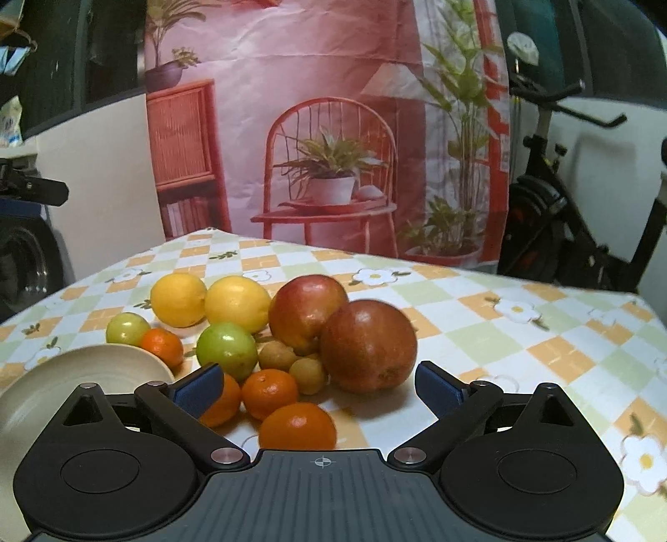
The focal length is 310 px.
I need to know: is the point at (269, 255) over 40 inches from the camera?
no
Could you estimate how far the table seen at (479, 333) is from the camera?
approx. 10.1 inches
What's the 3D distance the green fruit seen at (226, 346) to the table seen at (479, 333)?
approx. 8.5 inches
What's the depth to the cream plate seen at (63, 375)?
approx. 7.8 inches
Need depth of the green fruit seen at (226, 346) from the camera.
approx. 8.0 inches
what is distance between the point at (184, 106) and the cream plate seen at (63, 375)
approx. 30.9 inches
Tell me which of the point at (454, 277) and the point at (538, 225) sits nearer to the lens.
the point at (454, 277)
